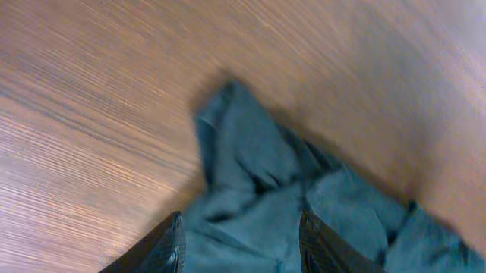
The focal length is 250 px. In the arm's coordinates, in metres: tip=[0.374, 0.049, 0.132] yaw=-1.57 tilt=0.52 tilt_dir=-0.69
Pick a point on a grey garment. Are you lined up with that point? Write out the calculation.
Grey garment: pixel (272, 177)
Where the gripper would land: (190, 163)
Gap right in the picture: about 0.071 m
Gap up in the picture: about -0.013 m
Picture right, in the arm's axes = (cos(yaw), sin(yaw)) = (cos(-1.57), sin(-1.57)) = (0.001, -1.000)
Picture up, in the arm's axes = (-sin(yaw), cos(yaw)) = (1.000, 0.001)
Move = gap right * picture right + gap up * picture up = 0.071 * (0.001, -1.000) + (-0.013) * (1.000, 0.001) = (-0.013, -0.071) m
Target = tip + move = (0.374, 0.049) + (-0.013, -0.071) = (0.361, -0.022) m
Distance to move = sqrt((-0.013)^2 + (-0.071)^2) = 0.072 m
Lined up (within 0.02 m)? 0.072 >= 0.02, so no
